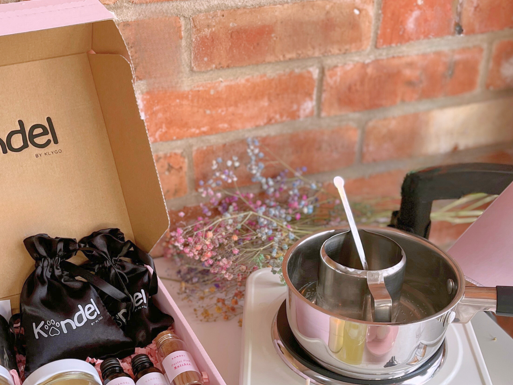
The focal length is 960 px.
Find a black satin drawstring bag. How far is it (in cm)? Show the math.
Location: (66, 308)
Opposite edges: (35, 236), (86, 357)
Size in the image = √((86 - 35)² + (357 - 236)²) = 131 px
Real size ≈ 12.0 cm
Depth = focal length · real size / size in the image = 960 · 12.0 / 131 = 87.9 cm
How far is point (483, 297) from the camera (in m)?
0.743
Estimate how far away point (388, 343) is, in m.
0.735
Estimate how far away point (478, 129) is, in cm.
113.8
